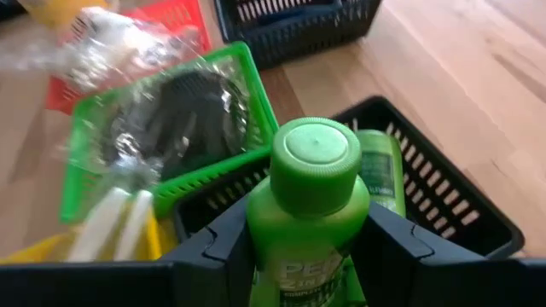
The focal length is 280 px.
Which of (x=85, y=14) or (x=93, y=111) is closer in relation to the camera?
(x=93, y=111)

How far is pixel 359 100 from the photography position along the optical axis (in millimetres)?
253

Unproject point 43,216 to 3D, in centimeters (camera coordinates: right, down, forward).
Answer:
(-21.4, 5.7, 24.9)

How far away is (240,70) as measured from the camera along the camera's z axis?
0.227 meters

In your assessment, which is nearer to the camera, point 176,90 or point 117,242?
point 117,242

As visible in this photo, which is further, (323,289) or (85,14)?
(85,14)

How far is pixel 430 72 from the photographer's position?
0.833 feet

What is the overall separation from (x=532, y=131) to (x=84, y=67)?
357 mm

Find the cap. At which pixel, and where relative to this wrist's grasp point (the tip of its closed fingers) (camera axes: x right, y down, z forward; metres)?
(316,162), offset (-0.002, -0.016, -0.045)

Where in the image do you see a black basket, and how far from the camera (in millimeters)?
[444,200], 161 millimeters

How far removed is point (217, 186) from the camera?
6.85 inches

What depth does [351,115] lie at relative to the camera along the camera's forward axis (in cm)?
18.3

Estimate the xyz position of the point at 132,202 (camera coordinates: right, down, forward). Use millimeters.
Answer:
(-81, 27, 152)

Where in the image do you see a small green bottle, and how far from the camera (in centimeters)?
(300, 223), 7.2 centimeters

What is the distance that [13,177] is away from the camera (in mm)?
280

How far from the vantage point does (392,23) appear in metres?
0.296

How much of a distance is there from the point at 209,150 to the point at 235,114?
36 millimetres

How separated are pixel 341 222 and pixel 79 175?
208mm

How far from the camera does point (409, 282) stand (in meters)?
0.061

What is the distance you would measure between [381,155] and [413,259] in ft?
0.362
